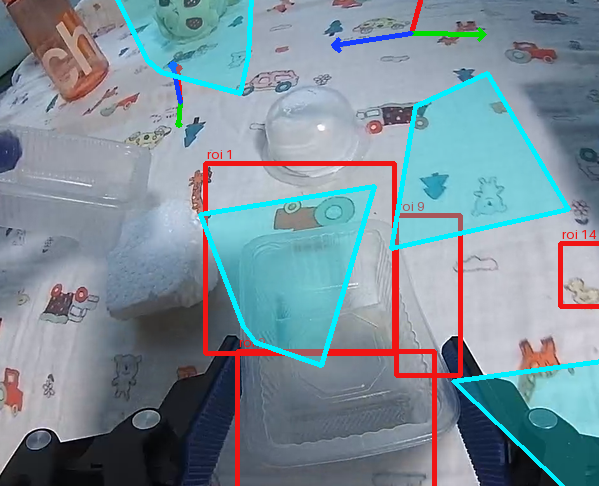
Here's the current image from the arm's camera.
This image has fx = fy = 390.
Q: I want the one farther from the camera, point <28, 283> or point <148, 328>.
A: Point <28, 283>.
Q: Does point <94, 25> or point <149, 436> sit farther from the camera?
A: Point <94, 25>.
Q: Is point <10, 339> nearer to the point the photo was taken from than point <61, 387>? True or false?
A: False.
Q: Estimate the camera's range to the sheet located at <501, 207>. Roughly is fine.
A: 7 inches.
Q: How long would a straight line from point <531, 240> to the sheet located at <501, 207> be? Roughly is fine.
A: 1 inch.
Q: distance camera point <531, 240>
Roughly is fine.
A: 7 inches.
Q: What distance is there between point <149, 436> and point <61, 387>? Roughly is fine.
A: 7 inches.
